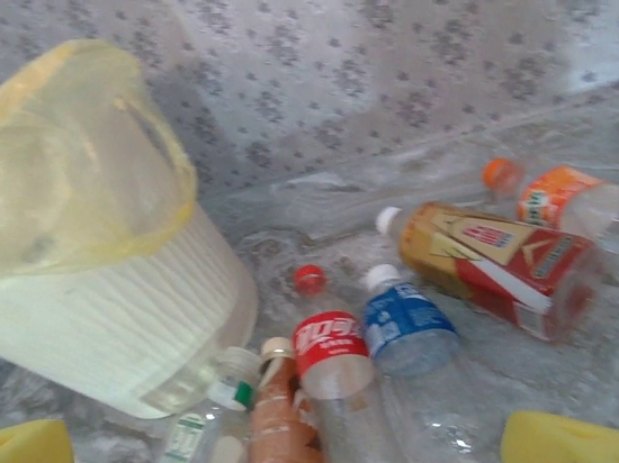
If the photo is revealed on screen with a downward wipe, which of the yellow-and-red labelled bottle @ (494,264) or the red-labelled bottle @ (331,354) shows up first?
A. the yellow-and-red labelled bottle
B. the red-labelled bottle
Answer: A. the yellow-and-red labelled bottle
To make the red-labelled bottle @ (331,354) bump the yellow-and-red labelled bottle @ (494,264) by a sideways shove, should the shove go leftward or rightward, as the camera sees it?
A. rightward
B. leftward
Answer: A. rightward
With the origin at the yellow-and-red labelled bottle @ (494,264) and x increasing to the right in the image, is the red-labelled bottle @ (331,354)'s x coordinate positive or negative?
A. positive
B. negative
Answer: B. negative
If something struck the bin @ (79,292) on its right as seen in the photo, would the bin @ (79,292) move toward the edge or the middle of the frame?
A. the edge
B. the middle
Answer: A. the edge
